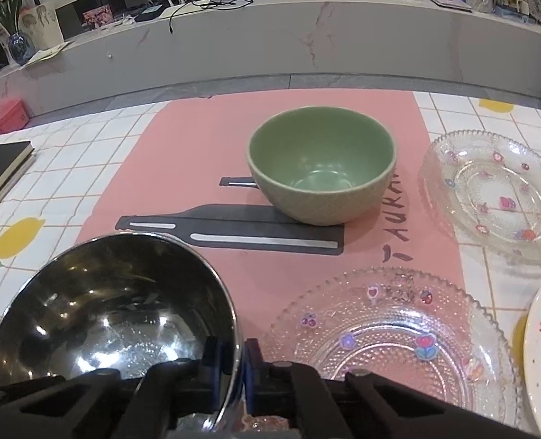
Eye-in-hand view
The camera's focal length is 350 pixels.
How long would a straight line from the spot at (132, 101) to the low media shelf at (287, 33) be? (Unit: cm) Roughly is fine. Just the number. 68
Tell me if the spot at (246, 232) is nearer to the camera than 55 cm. Yes
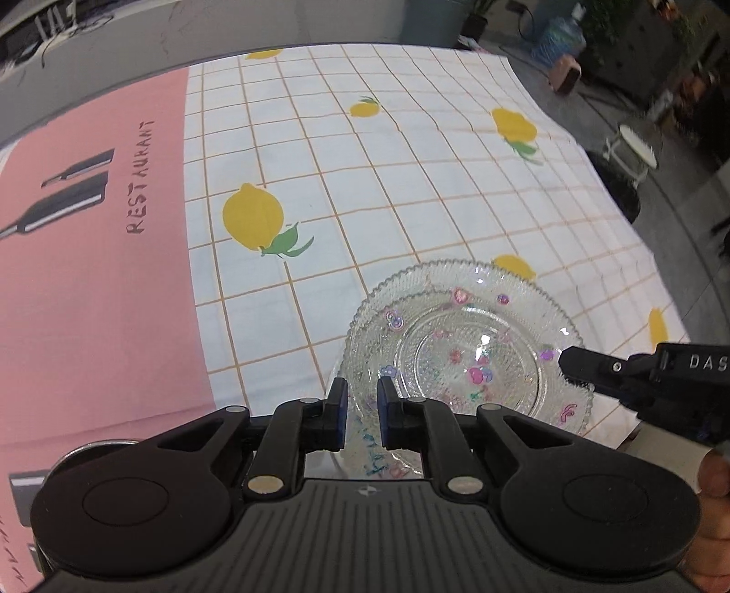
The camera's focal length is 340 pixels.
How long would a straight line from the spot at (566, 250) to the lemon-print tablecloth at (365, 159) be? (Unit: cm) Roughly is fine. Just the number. 22
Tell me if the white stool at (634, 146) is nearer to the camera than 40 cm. No
